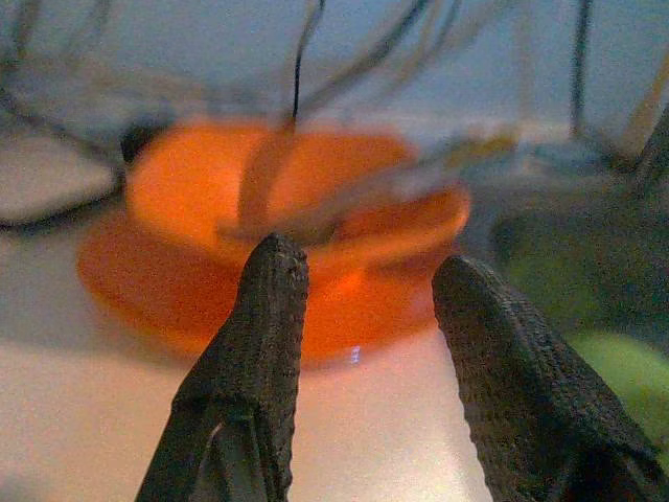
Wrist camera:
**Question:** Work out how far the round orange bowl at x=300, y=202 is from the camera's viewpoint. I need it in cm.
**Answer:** About 30.3 cm.

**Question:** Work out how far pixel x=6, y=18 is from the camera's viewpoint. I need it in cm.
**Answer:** About 35.6 cm.

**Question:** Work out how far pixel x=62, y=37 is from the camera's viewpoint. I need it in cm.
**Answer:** About 36.6 cm.

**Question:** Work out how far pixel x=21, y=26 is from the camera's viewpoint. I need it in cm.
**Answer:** About 36.0 cm.

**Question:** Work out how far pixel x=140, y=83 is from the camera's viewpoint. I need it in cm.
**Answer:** About 39.0 cm.

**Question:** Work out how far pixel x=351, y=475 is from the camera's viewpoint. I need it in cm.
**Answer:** About 16.6 cm.

